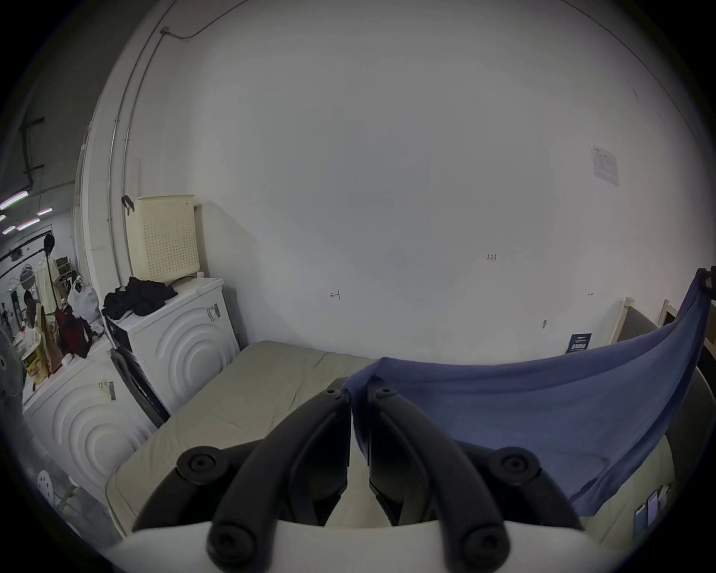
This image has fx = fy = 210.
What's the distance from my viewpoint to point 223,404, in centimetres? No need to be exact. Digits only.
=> 60
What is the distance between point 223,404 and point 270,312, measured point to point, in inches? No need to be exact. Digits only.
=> 22
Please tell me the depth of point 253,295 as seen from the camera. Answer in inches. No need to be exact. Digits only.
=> 42
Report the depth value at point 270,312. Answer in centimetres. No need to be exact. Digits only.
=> 107
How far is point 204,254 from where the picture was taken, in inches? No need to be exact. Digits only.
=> 43
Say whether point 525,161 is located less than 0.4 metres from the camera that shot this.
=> no
